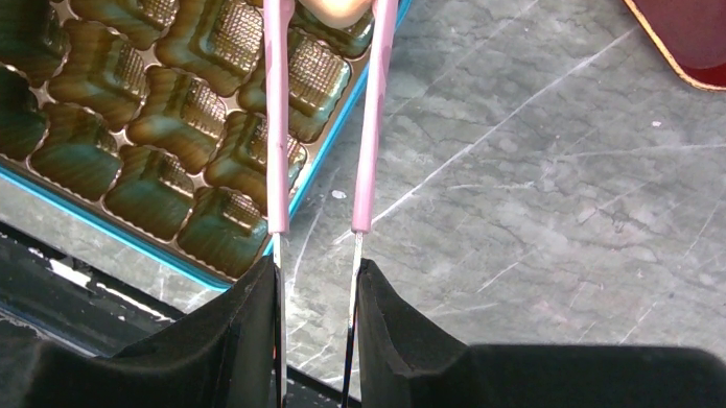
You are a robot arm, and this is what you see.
(1) Tell me whether the jaws would still fall short of the red tray at (697, 2) once pushed 10 inches along their axis. True or false?
Solution: false
(2) State the lateral offset of the red tray at (697, 2) with respect to the gripper tips. Use inches. Roughly is fine. Answer in a sentence.
Solution: The lateral shift required before the jaws line up with the red tray at (697, 2) is 7 inches to the right.
